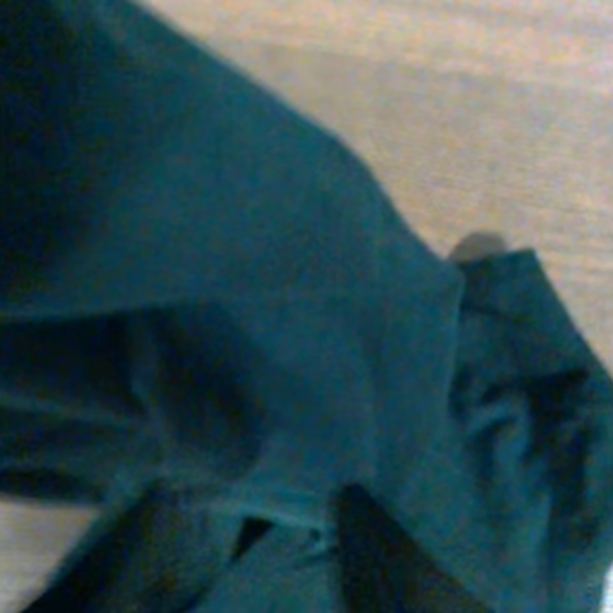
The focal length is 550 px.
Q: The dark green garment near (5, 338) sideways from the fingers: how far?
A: Looks like 9.0 centimetres left.
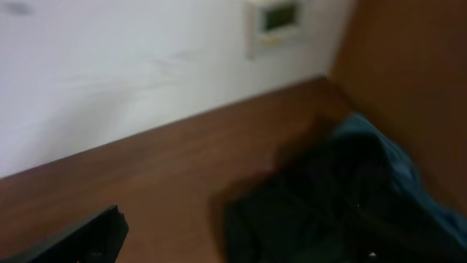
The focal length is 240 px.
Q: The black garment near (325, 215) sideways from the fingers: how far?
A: Looks like 15.8 centimetres right.
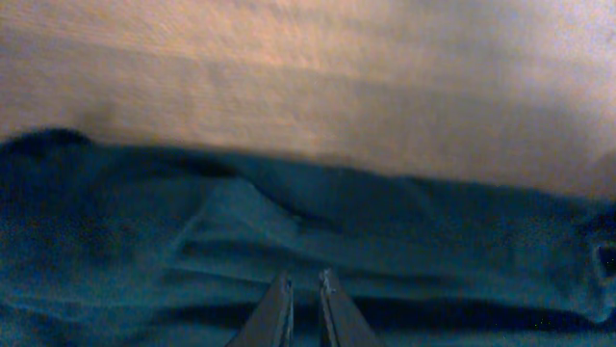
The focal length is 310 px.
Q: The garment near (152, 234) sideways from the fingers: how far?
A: Looks like 7.3 centimetres left.
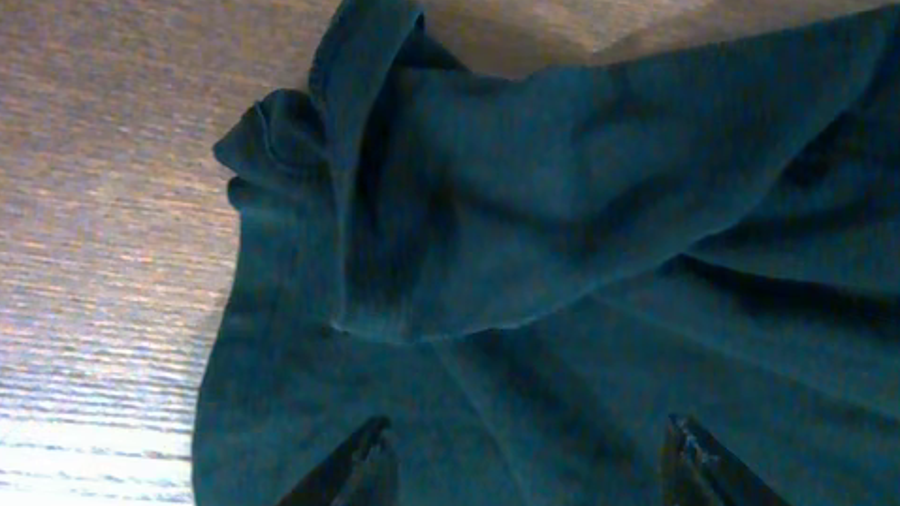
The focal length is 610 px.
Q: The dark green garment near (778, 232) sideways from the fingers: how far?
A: Looks like 6.5 centimetres right.
